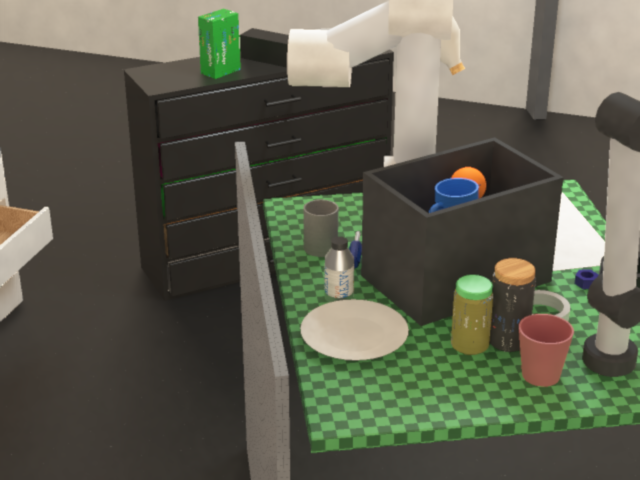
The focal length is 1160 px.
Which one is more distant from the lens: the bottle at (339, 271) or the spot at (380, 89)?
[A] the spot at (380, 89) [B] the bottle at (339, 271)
A
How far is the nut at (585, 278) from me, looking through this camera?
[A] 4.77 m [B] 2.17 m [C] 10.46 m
B
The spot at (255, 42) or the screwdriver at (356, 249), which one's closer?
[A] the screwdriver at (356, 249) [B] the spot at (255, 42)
A
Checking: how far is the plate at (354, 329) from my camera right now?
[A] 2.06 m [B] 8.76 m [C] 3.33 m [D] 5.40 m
A
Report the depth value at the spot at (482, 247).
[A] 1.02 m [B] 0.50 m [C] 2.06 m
C
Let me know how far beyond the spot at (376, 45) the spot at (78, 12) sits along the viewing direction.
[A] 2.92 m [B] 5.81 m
A
